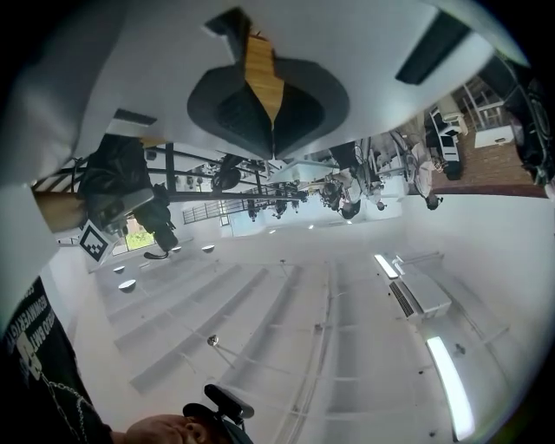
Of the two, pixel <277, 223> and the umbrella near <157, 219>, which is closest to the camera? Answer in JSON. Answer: {"estimate": "umbrella near <157, 219>"}
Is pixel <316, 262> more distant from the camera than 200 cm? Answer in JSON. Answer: {"estimate": true}
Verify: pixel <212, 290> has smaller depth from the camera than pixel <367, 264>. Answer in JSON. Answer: {"estimate": false}
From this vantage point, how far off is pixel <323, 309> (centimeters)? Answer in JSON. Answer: {"estimate_cm": 242}
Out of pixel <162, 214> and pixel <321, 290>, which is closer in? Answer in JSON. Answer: {"estimate": "pixel <162, 214>"}
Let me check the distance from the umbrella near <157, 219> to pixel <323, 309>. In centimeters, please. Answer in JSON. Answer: {"estimate_cm": 313}
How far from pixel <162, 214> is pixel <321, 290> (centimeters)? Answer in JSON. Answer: {"estimate_cm": 366}
